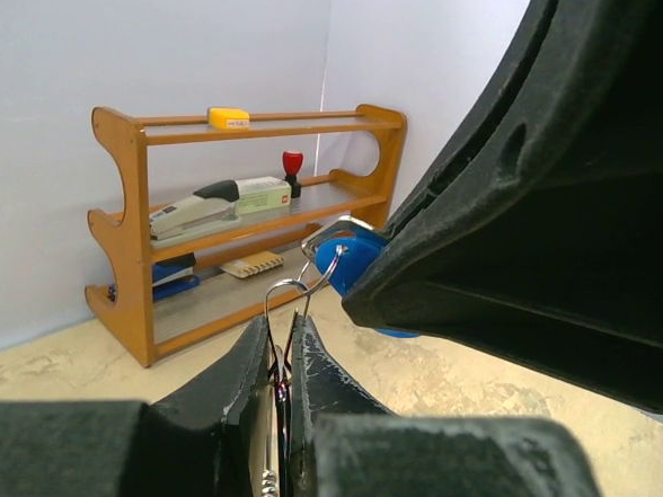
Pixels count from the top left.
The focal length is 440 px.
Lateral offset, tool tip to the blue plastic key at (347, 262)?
right by 1.9 cm
